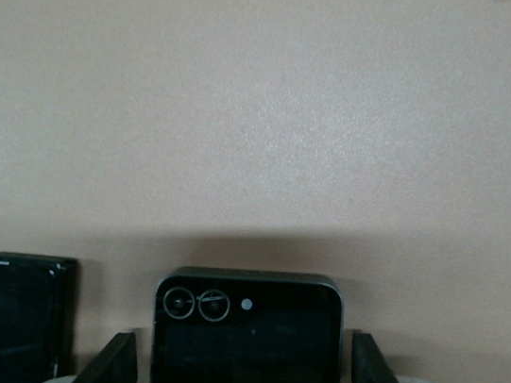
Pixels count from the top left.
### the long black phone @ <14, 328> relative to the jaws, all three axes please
Left by 8.9 cm, then up by 1.5 cm, then back by 2.1 cm.

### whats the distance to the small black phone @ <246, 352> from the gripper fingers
2.5 cm.

